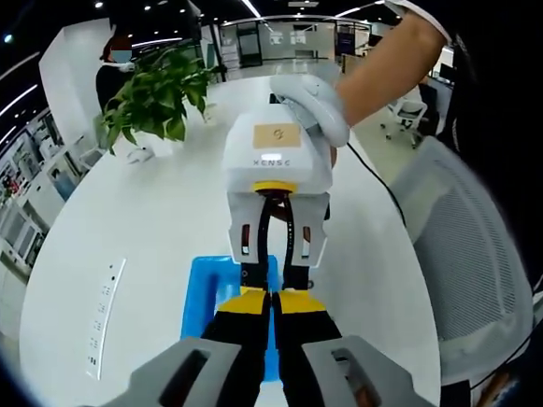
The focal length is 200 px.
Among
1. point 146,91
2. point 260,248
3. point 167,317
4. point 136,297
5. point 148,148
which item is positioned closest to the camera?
point 260,248

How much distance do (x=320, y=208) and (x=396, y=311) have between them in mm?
226

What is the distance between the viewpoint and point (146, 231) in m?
0.370

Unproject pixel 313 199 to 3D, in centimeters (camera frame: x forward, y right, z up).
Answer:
(15.6, 3.4, 0.3)

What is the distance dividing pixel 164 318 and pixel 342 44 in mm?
6382

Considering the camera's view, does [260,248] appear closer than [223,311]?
No

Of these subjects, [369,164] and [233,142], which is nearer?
[233,142]

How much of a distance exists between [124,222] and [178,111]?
0.334m

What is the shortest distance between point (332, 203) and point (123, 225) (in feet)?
1.621

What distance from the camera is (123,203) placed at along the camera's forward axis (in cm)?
44.6

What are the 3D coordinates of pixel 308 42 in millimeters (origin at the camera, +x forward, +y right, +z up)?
(4072, 1071, 4521)

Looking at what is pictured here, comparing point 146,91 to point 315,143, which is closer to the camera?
point 315,143

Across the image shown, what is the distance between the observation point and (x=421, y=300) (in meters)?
0.217

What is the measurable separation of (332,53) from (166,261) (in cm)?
616.6

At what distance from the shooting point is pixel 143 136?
516 mm

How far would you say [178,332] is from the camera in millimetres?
227

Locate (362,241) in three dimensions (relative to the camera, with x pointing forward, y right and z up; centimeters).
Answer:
(31.2, 15.8, -6.6)

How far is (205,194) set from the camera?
43.4 centimetres

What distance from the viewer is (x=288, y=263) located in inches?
6.22

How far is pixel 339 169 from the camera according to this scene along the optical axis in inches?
17.71

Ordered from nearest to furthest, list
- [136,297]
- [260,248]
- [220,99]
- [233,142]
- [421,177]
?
1. [233,142]
2. [260,248]
3. [136,297]
4. [421,177]
5. [220,99]

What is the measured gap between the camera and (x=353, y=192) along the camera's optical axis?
0.394m

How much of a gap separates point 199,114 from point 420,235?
990mm
